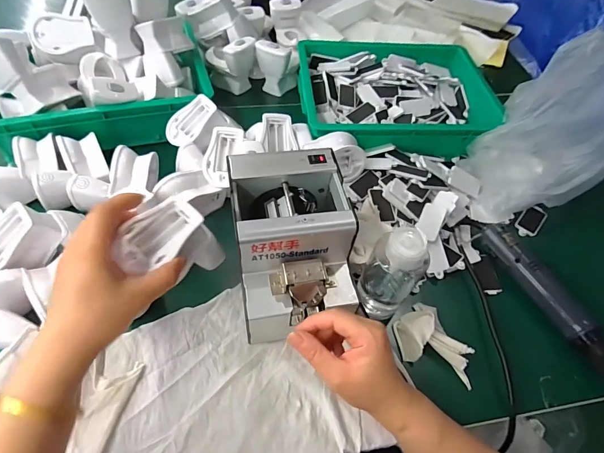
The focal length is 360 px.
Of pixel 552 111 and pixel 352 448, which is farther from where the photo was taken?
pixel 552 111

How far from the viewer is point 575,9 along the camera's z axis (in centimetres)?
117.4

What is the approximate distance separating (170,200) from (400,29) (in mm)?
720

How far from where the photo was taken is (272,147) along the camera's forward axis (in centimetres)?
56.3

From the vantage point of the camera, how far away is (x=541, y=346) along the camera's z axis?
1.477ft

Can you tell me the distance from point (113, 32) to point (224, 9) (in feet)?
0.67

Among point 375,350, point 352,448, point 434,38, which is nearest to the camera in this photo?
point 375,350

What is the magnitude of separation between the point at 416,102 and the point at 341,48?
7.03 inches

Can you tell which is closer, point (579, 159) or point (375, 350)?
point (375, 350)

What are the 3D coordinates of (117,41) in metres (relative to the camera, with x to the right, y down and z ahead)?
(-0.290, -0.289, 0.575)

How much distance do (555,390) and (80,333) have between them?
1.686ft

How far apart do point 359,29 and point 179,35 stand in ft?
1.41

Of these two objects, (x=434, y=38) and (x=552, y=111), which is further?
(x=434, y=38)

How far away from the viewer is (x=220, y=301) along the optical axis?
1.496ft

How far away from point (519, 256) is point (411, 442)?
0.993 ft

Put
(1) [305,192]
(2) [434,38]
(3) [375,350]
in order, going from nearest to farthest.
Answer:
(3) [375,350] < (1) [305,192] < (2) [434,38]

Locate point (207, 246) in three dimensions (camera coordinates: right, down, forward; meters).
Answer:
(-0.105, 0.023, 0.395)

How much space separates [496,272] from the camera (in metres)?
0.50

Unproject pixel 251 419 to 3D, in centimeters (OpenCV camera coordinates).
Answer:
(-5.5, 21.1, 37.5)

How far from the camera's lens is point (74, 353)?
26.6 centimetres

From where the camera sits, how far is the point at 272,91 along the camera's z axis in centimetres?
72.5

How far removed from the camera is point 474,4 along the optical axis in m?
0.91

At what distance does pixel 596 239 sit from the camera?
28.12 inches
